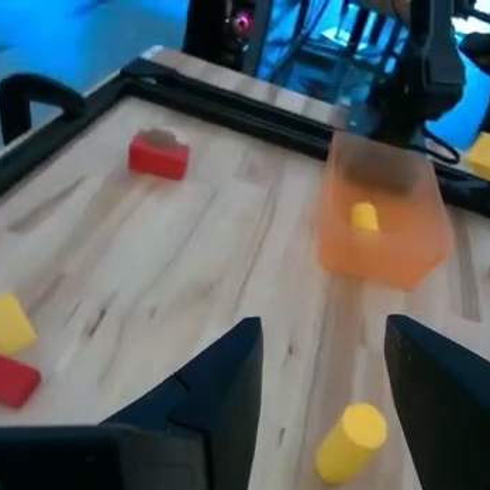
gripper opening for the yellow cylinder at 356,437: 28 mm
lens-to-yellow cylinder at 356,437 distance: 279 mm
